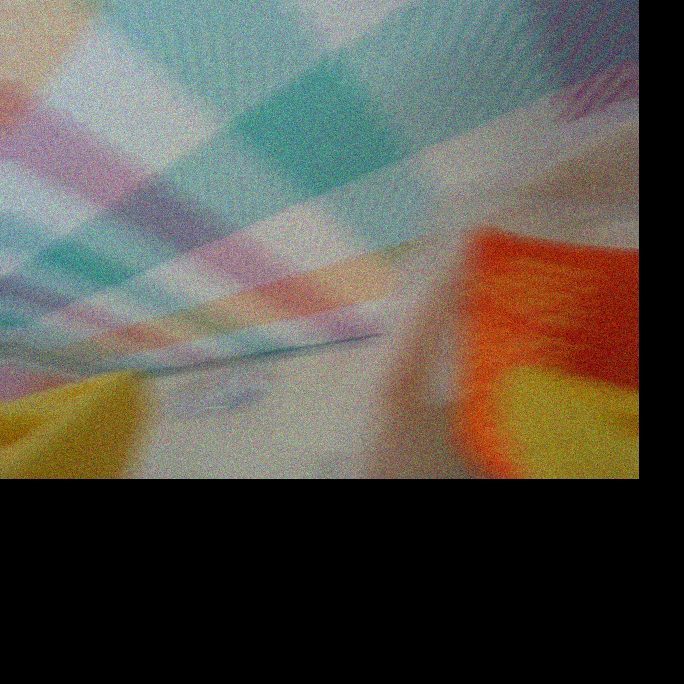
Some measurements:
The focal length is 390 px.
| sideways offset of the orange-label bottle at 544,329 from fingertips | Right 6.3 cm. |
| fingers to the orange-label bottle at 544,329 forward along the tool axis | 2.0 cm. |
